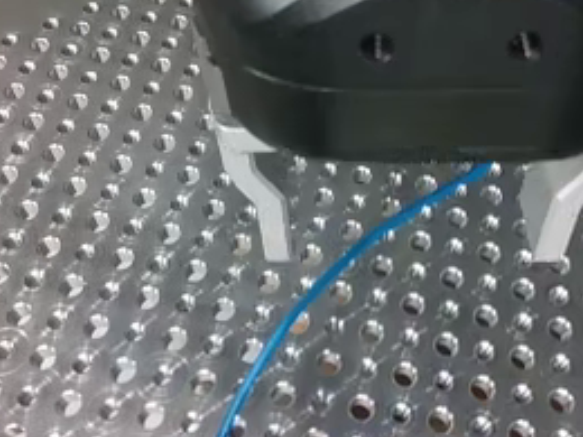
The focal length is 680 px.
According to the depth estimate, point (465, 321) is 254 mm from the camera.
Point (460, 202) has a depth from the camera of 282 mm.
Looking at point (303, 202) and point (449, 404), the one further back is point (303, 202).
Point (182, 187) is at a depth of 287 mm.
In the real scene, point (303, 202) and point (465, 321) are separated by 81 mm, point to point.
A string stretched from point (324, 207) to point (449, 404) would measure 93 mm.
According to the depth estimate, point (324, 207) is 281 mm from the camera.
